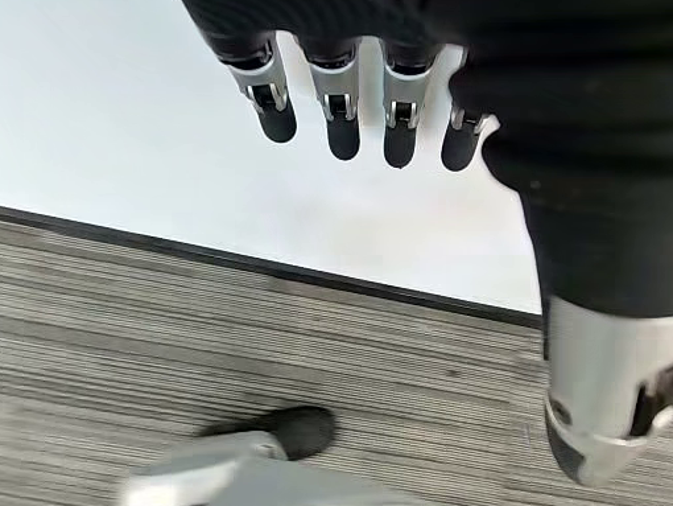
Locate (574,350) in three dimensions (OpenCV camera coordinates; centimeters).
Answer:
(3.9, 1.6, 6.4)

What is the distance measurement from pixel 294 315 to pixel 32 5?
0.447m

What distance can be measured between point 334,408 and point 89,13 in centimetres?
49.8

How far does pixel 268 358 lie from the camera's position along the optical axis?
0.571m

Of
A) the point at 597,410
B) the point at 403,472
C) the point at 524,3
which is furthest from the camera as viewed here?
the point at 403,472

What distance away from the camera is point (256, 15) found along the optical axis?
0.077 meters

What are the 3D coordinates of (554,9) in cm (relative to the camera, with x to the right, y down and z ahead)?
(2.2, -2.4, 4.0)

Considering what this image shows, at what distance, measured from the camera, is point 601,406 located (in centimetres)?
6.7

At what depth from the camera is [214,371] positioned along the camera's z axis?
567 mm

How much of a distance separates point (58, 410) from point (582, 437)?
25.62 inches

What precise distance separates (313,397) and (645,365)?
0.541m

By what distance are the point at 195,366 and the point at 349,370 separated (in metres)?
0.205

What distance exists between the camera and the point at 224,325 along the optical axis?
58.0cm

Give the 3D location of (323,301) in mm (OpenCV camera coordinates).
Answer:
(-17, 69, 588)

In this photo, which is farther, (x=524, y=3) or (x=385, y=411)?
(x=385, y=411)

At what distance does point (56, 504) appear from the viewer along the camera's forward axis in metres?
0.540

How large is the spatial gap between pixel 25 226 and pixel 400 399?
1.861 ft

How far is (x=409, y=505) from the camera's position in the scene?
0.726ft

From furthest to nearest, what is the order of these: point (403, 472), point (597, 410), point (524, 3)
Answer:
point (403, 472) > point (597, 410) > point (524, 3)

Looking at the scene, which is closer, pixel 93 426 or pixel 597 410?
pixel 597 410

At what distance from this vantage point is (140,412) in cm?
55.8

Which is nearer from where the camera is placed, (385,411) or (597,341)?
(597,341)

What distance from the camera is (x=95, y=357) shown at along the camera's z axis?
0.571 meters
